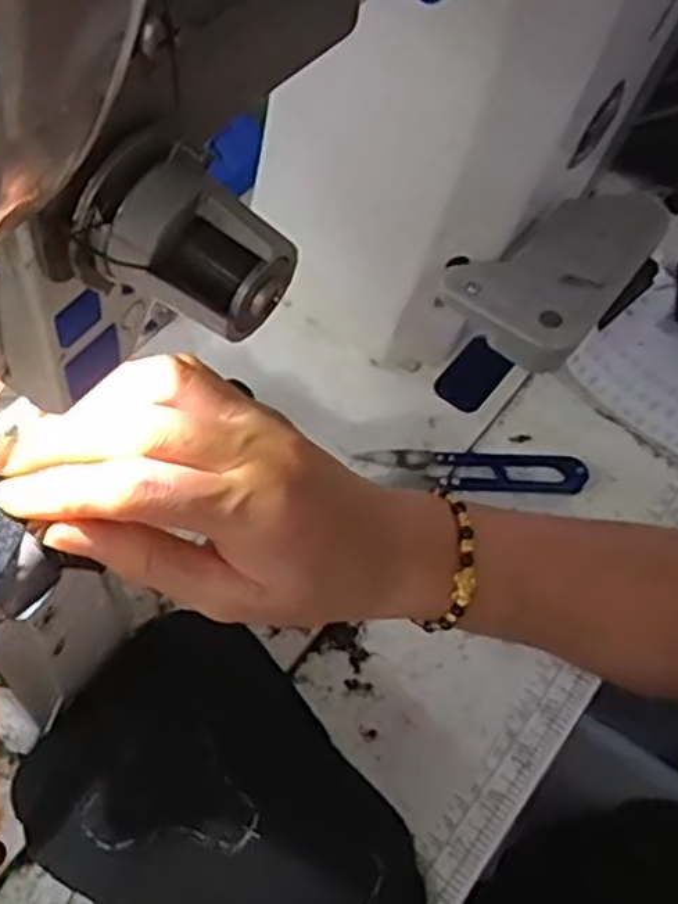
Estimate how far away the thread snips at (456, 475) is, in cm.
45.9
